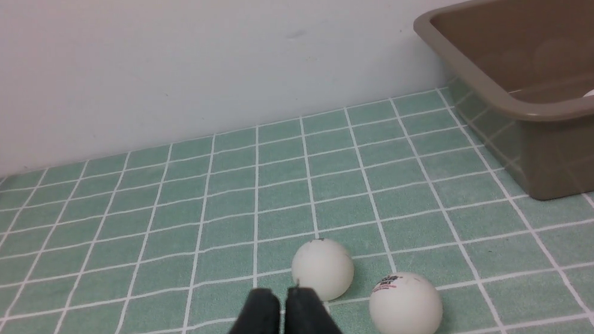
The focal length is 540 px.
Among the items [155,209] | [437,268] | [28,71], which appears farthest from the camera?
[28,71]

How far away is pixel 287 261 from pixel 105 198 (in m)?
0.20

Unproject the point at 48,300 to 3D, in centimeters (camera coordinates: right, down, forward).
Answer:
(-17.7, 9.5, 37.5)

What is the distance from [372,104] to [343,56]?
0.06 m

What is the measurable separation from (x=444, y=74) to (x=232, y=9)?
219 mm

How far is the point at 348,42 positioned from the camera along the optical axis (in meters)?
0.53

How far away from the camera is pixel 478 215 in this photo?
38.7 centimetres

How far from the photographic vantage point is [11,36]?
48.7cm

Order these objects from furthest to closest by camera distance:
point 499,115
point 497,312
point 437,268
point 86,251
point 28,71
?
point 28,71 → point 86,251 → point 499,115 → point 437,268 → point 497,312

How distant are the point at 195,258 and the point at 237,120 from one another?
20.1 cm

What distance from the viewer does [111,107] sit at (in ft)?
1.75

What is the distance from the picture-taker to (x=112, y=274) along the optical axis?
1.279 ft

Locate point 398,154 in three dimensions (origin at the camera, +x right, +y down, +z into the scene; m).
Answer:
(0.087, -0.011, 0.473)

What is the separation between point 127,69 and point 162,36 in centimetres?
4.8

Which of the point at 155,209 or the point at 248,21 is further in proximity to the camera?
the point at 248,21

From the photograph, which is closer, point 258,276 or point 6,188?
point 258,276

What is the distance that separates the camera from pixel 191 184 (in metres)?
0.48

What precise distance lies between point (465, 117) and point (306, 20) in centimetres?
16.8

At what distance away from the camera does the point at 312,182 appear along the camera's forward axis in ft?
1.49

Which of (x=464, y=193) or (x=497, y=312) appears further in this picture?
(x=464, y=193)

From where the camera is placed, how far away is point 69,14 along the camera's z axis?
0.48 meters

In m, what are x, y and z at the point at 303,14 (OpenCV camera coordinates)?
(0.005, -0.140, 0.508)

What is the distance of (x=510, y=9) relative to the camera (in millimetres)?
492
